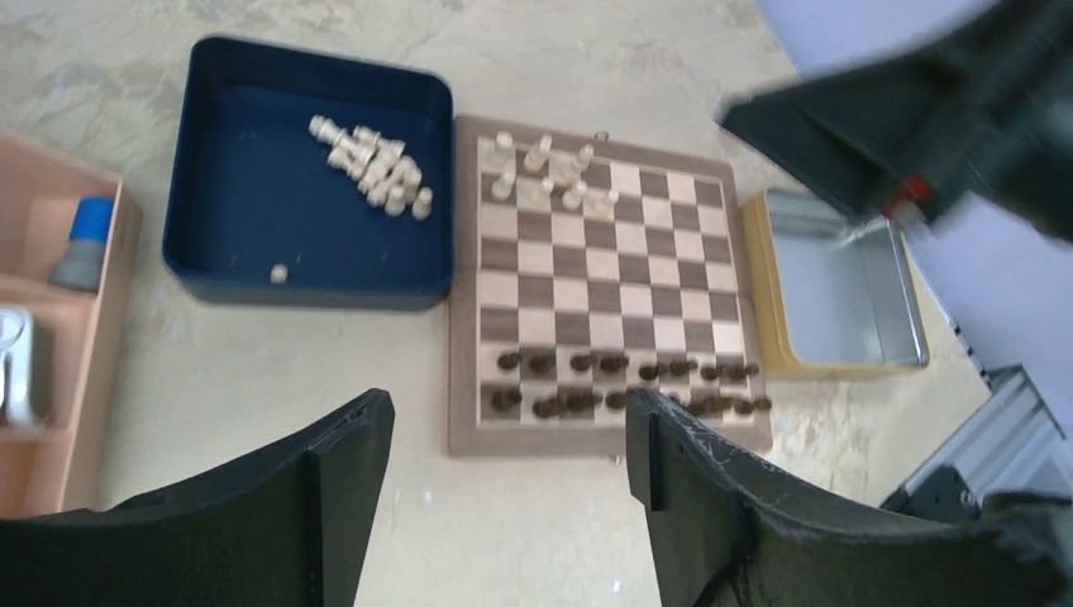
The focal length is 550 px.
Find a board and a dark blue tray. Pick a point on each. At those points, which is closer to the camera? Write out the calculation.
Board: pixel (586, 281), depth: about 46.2 cm
Dark blue tray: pixel (266, 209), depth: about 41.2 cm
Compare the depths: 41.2 < 46.2
Closer: dark blue tray
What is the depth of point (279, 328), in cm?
39.3
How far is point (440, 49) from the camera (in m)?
0.510
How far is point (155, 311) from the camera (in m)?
0.369
